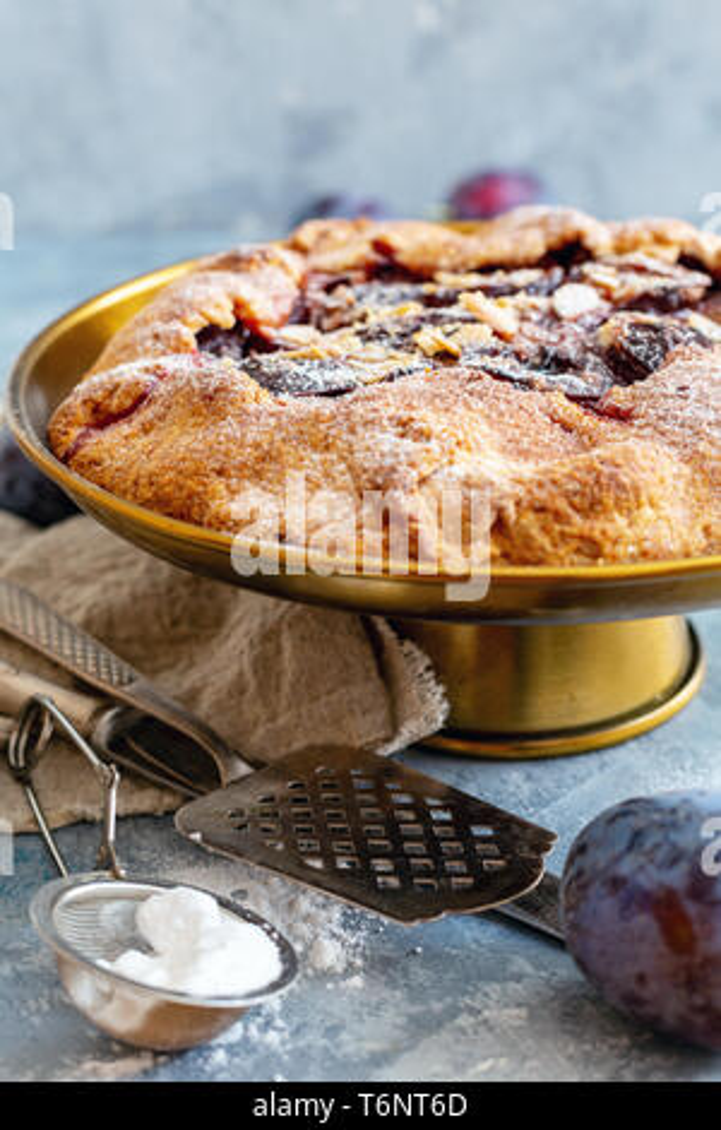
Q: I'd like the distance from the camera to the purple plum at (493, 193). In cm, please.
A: 101.6 centimetres from the camera.
